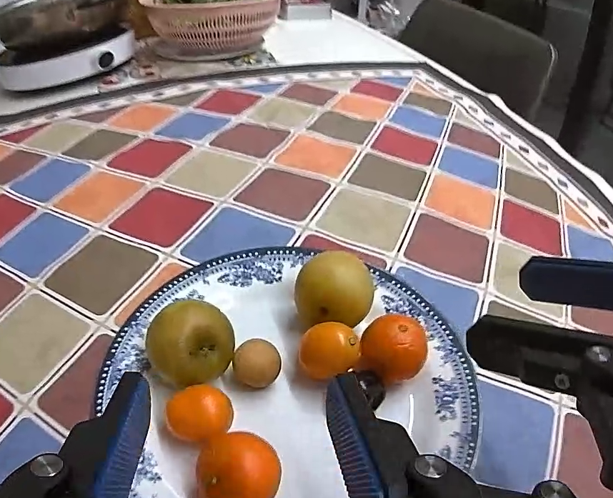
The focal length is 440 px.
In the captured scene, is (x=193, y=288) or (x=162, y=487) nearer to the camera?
(x=162, y=487)

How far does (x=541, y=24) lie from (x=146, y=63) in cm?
148.0

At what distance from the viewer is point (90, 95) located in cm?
56.0

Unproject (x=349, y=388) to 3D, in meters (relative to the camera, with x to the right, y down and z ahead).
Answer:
(0.012, 0.036, 0.112)

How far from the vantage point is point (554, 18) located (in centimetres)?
128.2

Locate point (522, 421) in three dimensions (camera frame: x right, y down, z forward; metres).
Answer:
(0.139, 0.104, 0.237)

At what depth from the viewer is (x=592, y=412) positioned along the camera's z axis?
3.46 inches

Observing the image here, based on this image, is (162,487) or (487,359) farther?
(162,487)

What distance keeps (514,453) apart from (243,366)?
0.561 ft

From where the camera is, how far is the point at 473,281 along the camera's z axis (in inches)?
12.82

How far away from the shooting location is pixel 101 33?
0.584 metres

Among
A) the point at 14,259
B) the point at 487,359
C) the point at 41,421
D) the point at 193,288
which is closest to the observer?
the point at 487,359

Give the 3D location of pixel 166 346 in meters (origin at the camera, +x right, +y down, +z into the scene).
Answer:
(-0.071, 0.050, 0.214)

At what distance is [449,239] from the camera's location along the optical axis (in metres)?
0.360

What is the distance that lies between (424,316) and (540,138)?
0.426 metres

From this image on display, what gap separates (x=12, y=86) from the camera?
54.5 cm

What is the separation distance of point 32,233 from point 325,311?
26.4cm

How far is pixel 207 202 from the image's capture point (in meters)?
0.373

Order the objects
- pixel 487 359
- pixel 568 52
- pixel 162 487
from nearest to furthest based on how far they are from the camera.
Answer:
pixel 487 359
pixel 162 487
pixel 568 52

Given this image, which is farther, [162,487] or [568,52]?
[568,52]

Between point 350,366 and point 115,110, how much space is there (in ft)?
1.518

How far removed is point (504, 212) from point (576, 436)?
0.756ft

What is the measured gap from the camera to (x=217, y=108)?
0.519 metres
